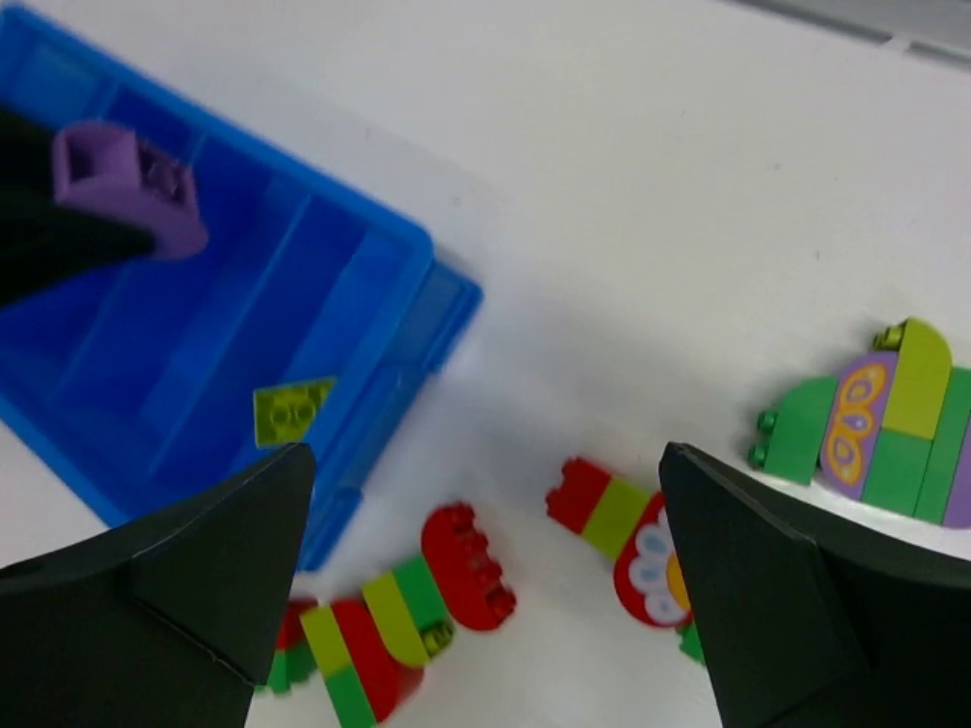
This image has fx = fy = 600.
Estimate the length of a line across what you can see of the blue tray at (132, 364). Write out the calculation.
Actual span ≈ 19.2 cm
Opposite edges: (62, 478), (251, 137)
Span in pixels = √((251 - 62)² + (478 - 137)²) = 390 px
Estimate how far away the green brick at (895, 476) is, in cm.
24.8
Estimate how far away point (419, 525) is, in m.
0.33
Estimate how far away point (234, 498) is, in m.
0.10
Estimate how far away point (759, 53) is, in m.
0.31
